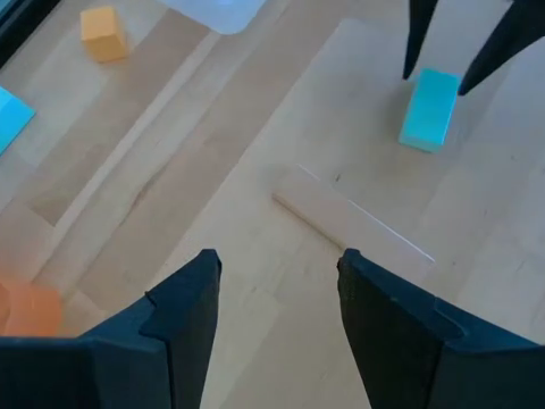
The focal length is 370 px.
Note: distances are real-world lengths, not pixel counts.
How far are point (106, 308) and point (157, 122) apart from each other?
6.19 inches

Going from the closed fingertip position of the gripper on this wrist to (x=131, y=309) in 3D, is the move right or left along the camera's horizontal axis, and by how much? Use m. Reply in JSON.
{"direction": "left", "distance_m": 0.028}

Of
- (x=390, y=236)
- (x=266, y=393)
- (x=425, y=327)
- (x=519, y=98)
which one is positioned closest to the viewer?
(x=425, y=327)

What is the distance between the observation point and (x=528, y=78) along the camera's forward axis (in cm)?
31.6

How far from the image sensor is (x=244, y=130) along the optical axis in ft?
1.003

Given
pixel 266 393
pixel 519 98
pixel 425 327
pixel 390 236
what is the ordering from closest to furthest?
pixel 425 327 < pixel 266 393 < pixel 390 236 < pixel 519 98

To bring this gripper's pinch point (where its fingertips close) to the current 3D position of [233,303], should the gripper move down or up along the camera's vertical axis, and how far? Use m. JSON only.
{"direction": "down", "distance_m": 0.053}

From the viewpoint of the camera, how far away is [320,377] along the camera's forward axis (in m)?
0.258

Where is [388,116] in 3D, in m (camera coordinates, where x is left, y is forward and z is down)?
(-0.094, 0.308, -0.072)

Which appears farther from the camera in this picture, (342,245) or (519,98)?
(519,98)

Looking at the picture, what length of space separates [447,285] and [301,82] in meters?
0.196

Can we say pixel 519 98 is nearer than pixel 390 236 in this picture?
No

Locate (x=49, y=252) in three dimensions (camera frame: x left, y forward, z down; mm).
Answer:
(179, 279, 39)

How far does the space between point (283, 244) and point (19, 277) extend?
210mm

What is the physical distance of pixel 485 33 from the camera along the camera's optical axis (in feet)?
1.074

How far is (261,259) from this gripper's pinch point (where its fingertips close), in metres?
0.170

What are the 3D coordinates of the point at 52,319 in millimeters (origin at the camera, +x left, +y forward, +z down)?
(161, 255, 85)

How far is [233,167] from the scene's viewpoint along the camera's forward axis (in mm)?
298

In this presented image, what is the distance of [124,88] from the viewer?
0.317 metres

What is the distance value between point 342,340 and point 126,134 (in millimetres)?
237

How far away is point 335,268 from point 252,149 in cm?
11.4

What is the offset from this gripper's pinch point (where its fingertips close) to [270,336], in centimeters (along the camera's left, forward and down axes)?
(0.2, 15.4, 7.5)

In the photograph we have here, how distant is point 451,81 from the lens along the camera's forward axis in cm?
29.7

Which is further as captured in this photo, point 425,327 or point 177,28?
point 177,28

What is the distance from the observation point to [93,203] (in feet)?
0.949

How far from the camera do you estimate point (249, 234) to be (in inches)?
11.16

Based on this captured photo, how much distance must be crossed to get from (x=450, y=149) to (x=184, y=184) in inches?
8.36
